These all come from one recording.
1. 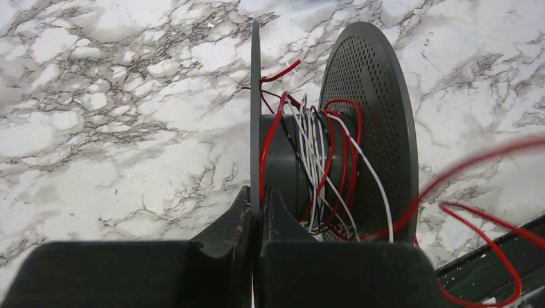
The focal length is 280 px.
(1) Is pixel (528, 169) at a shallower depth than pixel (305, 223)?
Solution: No.
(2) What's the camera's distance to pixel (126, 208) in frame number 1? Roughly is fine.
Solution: It's about 33 cm away.
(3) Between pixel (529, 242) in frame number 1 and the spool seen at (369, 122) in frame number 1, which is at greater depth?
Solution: That would be pixel (529, 242) in frame number 1.
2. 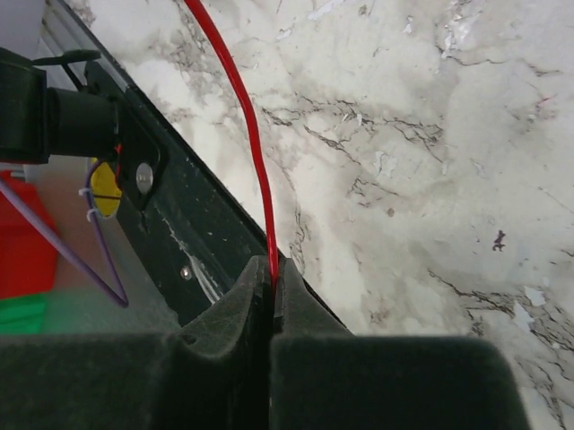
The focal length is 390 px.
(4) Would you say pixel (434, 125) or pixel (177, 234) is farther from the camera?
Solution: The farther one is pixel (177, 234).
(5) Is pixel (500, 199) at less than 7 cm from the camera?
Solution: No.
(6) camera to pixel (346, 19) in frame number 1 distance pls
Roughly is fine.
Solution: About 37 cm from the camera.
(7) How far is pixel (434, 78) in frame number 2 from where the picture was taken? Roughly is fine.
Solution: 18 cm from the camera.
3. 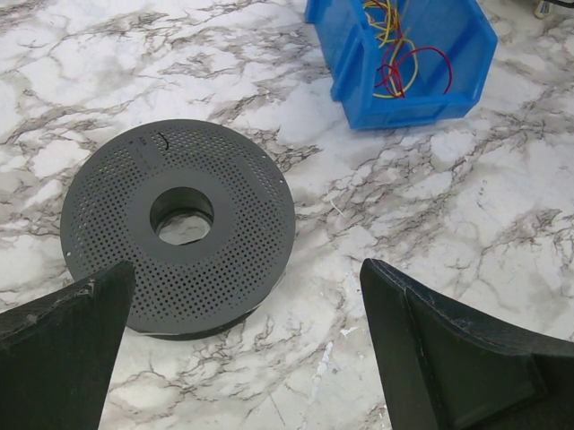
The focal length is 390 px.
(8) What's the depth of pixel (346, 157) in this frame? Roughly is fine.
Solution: It's about 47 cm away.
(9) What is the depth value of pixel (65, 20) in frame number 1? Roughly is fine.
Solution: Looks like 36 cm.
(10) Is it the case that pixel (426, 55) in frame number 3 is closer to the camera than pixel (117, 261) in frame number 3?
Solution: No.
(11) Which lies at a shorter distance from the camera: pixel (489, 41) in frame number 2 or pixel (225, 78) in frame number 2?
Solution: Pixel (489, 41) in frame number 2 is the nearer one.
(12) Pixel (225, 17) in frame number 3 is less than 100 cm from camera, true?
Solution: Yes.
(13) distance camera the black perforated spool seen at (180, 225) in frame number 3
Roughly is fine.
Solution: Estimated at 40 cm.
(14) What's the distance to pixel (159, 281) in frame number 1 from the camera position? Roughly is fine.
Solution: It's 3 cm away.
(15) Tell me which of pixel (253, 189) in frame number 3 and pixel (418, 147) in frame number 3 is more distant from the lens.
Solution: Probably pixel (418, 147) in frame number 3.
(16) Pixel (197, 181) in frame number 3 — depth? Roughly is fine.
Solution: Maybe 35 cm.
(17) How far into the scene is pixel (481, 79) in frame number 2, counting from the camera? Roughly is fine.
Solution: The depth is 17 cm.
